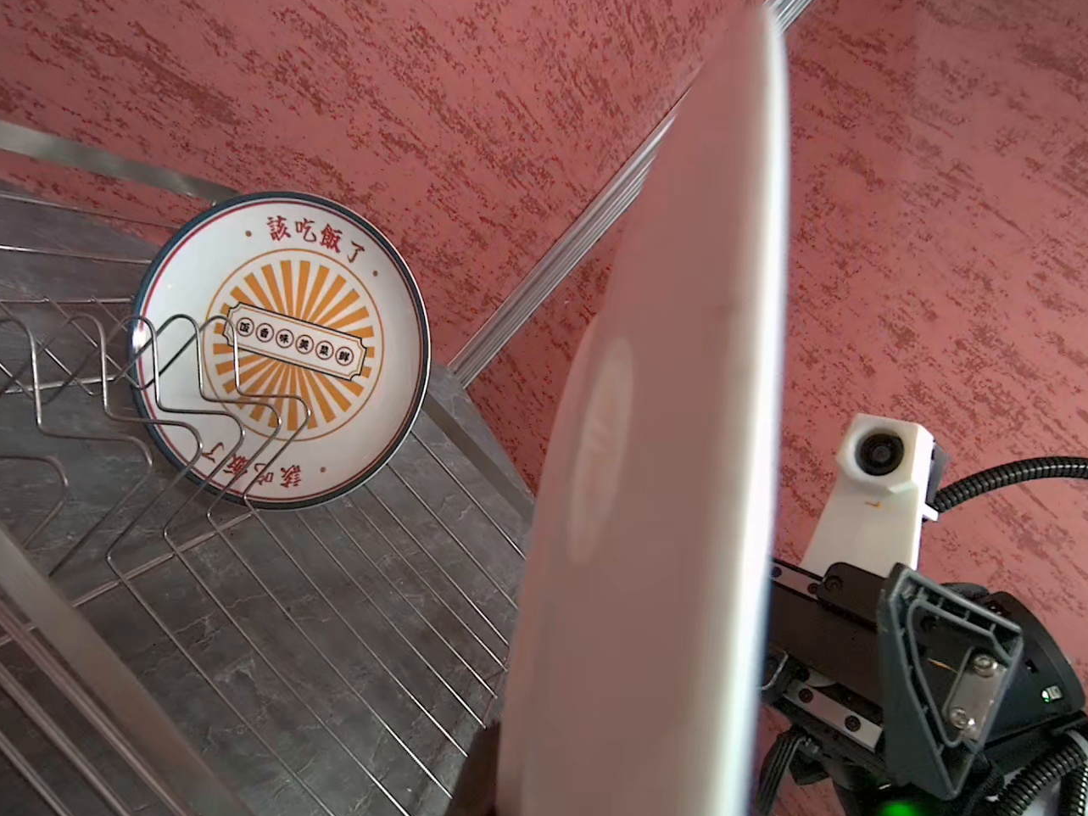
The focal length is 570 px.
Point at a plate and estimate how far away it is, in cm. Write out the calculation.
Pixel: (281, 342)
Opposite edges: (131, 350), (428, 350)
Size in the image = 428 - 131 = 297 px
True size ≈ 17.3 cm
Depth = focal length * true size / size in the image = 570 * 17.3 / 297 = 33.2 cm
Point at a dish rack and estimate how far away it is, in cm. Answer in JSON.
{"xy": [230, 678], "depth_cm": 29.4}
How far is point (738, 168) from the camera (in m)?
0.070
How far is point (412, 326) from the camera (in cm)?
34.8
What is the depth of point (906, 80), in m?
0.724
